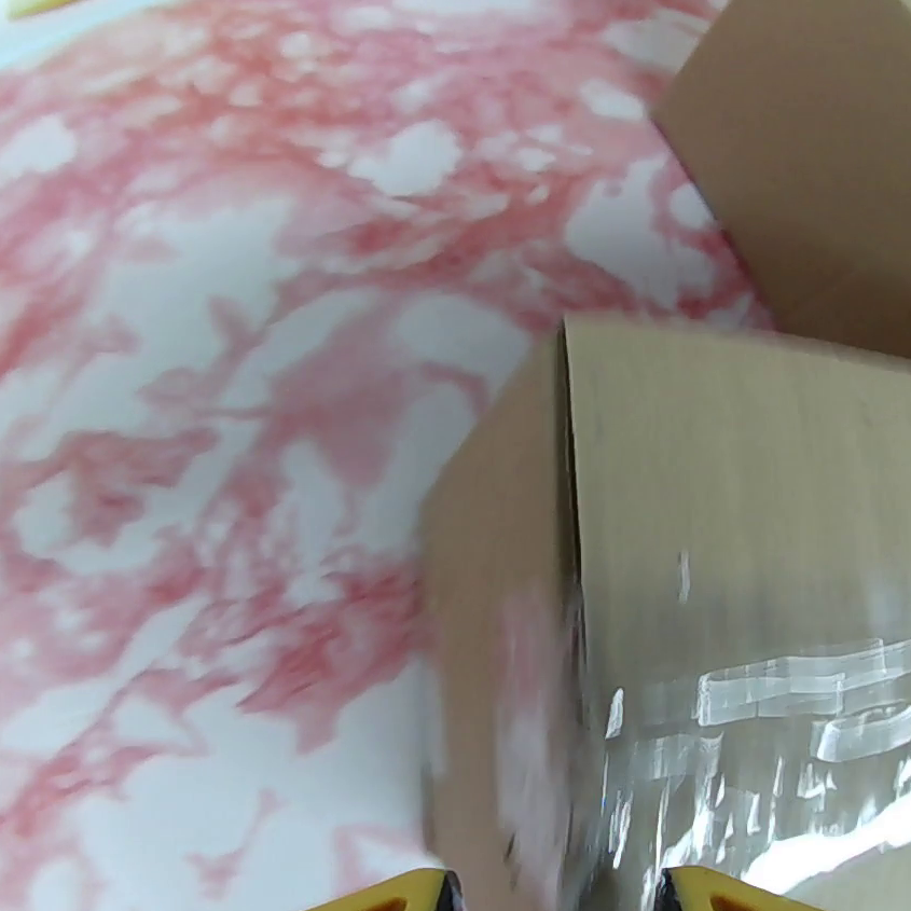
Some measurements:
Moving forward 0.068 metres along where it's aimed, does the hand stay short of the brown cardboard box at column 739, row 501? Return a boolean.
false
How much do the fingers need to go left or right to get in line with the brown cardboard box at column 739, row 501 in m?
right by 0.035
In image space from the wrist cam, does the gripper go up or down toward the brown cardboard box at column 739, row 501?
up
